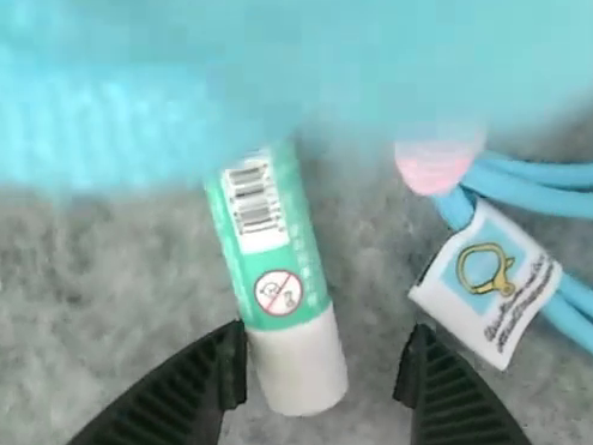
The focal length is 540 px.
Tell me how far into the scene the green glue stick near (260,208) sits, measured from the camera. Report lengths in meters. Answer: The depth of the green glue stick near (260,208) is 0.112 meters.
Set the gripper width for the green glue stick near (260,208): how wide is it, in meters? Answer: To fit around the green glue stick near (260,208), the fingers should spread 0.020 meters.
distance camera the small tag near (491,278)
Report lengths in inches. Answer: In this image, the depth of the small tag near (491,278) is roughly 5.0 inches.
